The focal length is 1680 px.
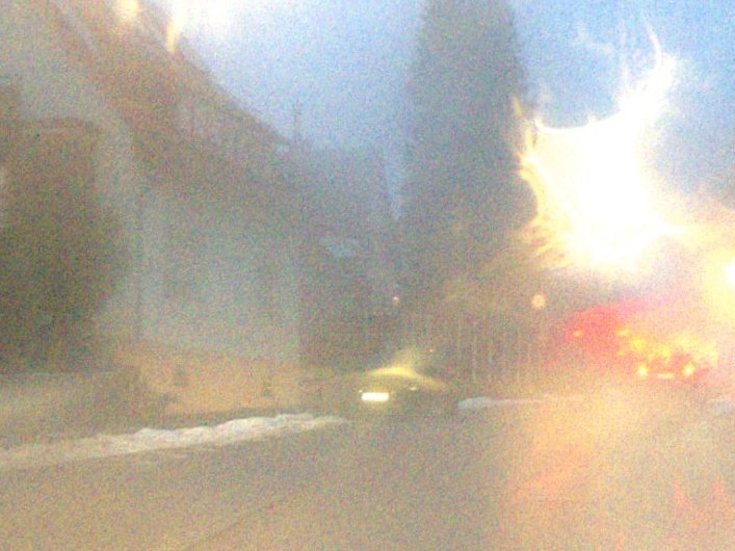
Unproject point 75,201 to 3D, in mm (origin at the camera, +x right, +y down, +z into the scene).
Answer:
(-4627, -1124, 26864)

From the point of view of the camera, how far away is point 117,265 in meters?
27.1

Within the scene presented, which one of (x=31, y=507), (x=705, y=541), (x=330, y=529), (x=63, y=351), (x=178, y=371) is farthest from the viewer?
(x=178, y=371)

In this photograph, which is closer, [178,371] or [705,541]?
[705,541]

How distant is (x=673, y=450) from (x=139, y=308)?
1333 centimetres

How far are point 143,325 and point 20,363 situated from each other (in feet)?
24.5

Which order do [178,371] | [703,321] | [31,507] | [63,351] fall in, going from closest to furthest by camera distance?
[31,507]
[703,321]
[63,351]
[178,371]

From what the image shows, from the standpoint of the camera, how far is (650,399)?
4656cm

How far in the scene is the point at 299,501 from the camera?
15810 mm

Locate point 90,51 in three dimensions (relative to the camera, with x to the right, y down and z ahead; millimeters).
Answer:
(-5289, -4083, 32513)

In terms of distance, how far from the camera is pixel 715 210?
19.5m

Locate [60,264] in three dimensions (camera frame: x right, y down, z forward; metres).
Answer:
(-4.81, -0.16, 26.52)

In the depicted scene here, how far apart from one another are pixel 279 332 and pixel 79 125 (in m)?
8.76

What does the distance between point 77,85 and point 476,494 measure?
17849mm

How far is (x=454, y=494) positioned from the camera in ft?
55.3

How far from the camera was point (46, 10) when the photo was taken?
32730 millimetres

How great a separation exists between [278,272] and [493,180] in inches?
901

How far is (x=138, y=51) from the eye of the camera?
34.1 meters

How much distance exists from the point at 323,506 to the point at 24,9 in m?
20.0

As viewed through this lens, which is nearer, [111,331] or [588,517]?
[588,517]

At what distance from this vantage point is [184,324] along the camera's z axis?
111ft

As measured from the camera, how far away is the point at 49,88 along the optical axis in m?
32.6
